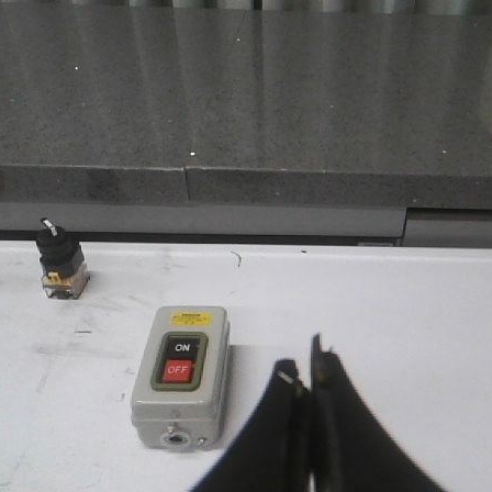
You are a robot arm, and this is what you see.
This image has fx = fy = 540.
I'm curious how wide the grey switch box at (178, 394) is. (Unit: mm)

61 millimetres

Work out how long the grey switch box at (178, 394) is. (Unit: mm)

105 millimetres

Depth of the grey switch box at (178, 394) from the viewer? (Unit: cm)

36.0 centimetres

